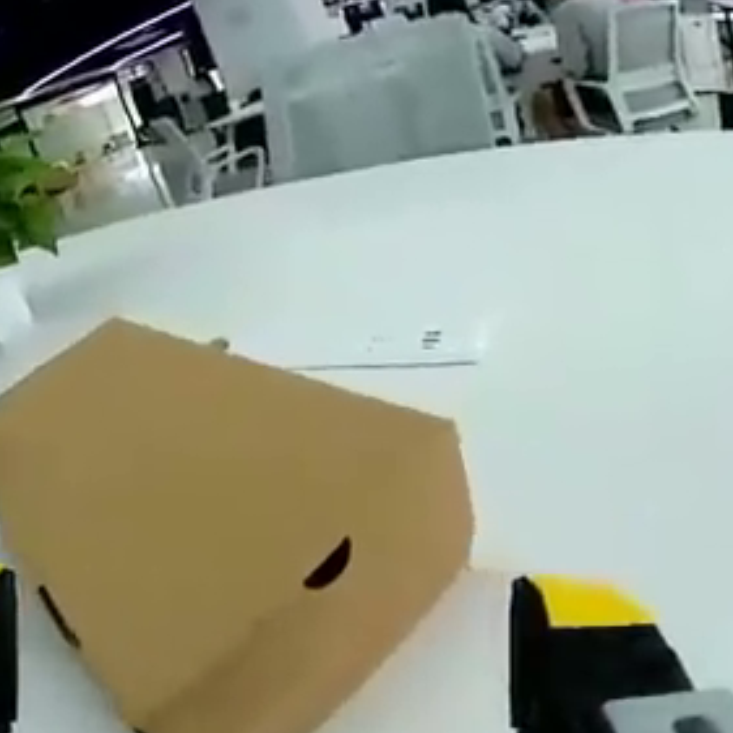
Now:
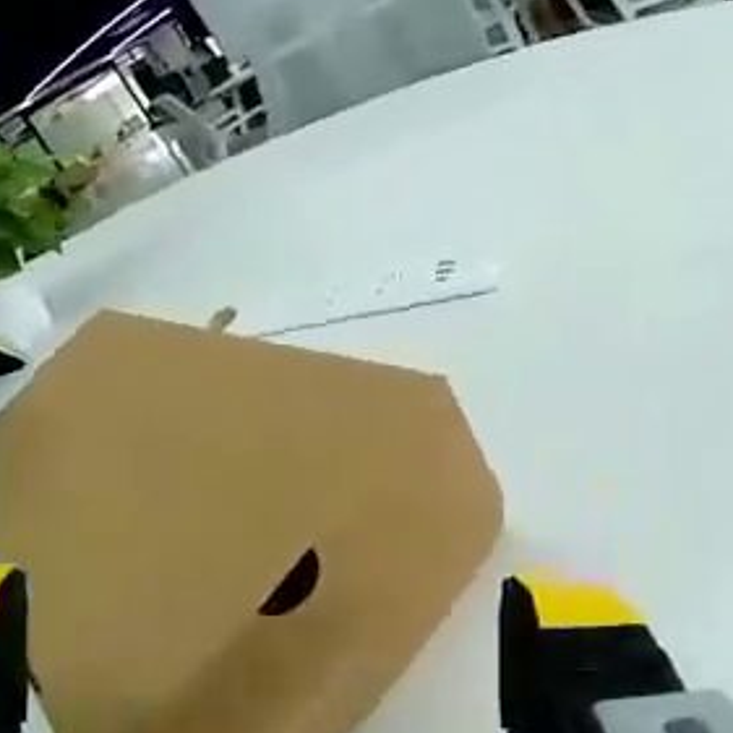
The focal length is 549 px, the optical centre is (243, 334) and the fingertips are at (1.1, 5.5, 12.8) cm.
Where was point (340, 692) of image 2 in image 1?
[331, 680]
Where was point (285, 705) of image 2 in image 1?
[280, 688]
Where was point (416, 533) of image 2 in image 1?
[413, 548]
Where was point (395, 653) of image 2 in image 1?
[375, 654]
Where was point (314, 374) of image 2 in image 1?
[328, 404]
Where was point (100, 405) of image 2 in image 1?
[121, 404]
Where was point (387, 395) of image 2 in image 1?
[397, 431]
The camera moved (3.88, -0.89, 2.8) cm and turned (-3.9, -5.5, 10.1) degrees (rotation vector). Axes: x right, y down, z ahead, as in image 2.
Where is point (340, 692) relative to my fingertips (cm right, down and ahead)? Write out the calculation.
Same point in image 1: (331, 680)
Lens distortion: too large to triangulate
Estimated depth ≈ 14.8 cm
Right of the camera ≈ 3.1 cm
Down from the camera ≈ 11.6 cm
From the fingertips = (right, down, depth) - fingertips = (3.1, 11.6, 14.8) - (1.1, 5.5, 12.8) = (2.0, 6.1, 2.0) cm
Would the fingertips close on that exact spot? no
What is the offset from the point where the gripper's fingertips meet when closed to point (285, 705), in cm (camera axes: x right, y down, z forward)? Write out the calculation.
Same point in image 1: (280, 688)
Lens distortion: too large to triangulate
Estimated depth ≈ 13.4 cm
Right of the camera ≈ 1.2 cm
Down from the camera ≈ 10.9 cm
From the fingertips = (right, down, depth) - fingertips = (1.2, 10.9, 13.4) - (1.1, 5.5, 12.8) = (0.1, 5.4, 0.6) cm
Would the fingertips close on that exact spot? no
